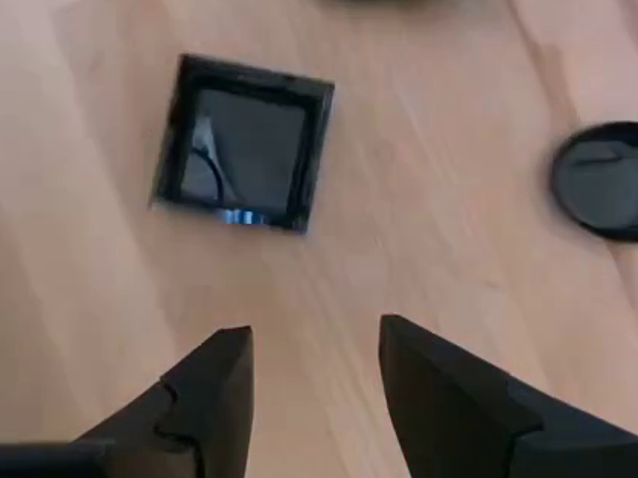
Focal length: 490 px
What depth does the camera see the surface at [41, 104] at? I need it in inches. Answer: I'd say 7.9 inches.
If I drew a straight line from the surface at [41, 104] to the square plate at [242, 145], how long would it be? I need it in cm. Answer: 8.9 centimetres or so.
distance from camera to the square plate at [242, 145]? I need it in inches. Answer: The camera is 8.0 inches from the square plate at [242, 145].
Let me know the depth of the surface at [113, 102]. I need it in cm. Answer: The surface at [113, 102] sits about 20.5 centimetres away.
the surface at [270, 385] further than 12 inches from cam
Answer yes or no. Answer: No.
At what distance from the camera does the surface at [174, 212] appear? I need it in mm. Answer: It's 205 millimetres away.
